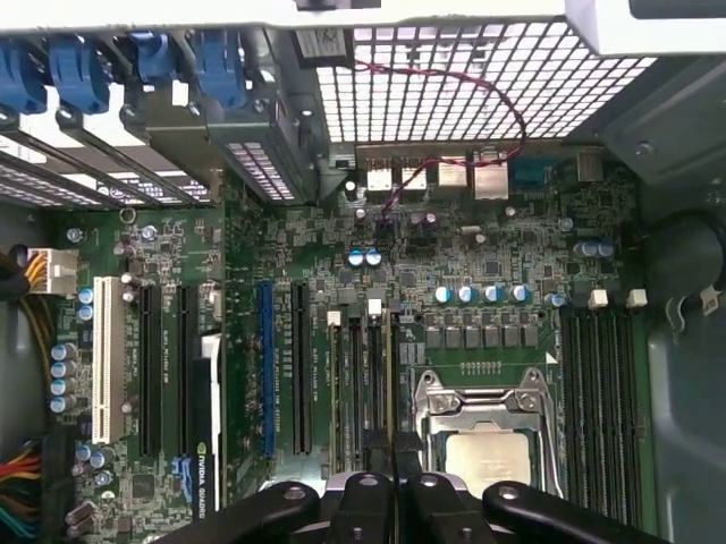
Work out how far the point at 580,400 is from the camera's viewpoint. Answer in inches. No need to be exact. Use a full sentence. Looking through the camera, the point at 580,400 is about 9 inches away.
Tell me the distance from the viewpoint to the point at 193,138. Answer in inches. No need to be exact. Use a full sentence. The point at 193,138 has a depth from the camera of 6 inches.
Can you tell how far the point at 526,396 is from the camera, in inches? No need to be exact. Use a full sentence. From the viewpoint of this photo, the point at 526,396 is 9 inches away.
